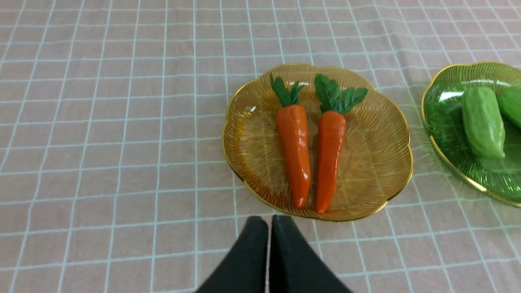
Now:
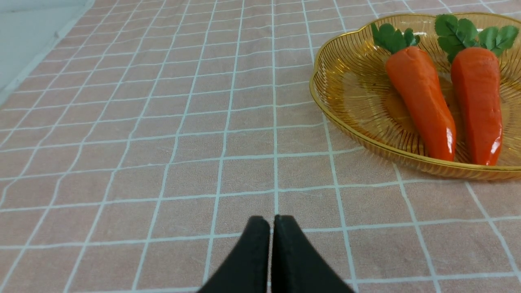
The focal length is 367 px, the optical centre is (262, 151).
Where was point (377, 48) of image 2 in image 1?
[273, 92]
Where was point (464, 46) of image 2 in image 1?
[329, 104]
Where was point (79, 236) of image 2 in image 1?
[57, 257]
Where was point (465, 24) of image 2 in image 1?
[333, 84]
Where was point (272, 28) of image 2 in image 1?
[193, 43]
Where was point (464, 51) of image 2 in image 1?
[327, 113]
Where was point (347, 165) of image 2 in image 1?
[244, 199]
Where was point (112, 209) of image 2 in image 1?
[78, 235]
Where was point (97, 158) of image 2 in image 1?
[55, 186]
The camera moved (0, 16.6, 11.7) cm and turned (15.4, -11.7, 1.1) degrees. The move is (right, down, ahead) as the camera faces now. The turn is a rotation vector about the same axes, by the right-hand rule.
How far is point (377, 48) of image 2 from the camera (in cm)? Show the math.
Match in image 1: (273, 92)
Lens distortion: small
Without the rotation = (273, 92) rotated by (-15.4, 11.7, -1.1) degrees = (349, 190)
Parallax in y = 190 - 48 = 142 px
Pixels from centre = 190 - 151 = 39 px
Depth = (focal length · move down - pixels from centre · move ahead) / parallax = (367 · 16.6 - 39 · 11.7) / 142 = (6092.2 - 456.3) / 142 = 5635.9 / 142 = 39.7 cm
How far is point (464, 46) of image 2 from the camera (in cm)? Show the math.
Match in image 1: (329, 104)
Lens distortion: small
Without the rotation = (329, 104) rotated by (-15.4, 11.7, -1.1) degrees = (411, 202)
Parallax in y = 202 - 46 = 156 px
Pixels from centre = 202 - 151 = 51 px
Depth = (focal length · move down - pixels from centre · move ahead) / parallax = (367 · 16.6 - 51 · 11.7) / 156 = (6092.2 - 596.7) / 156 = 5495.5 / 156 = 35.2 cm
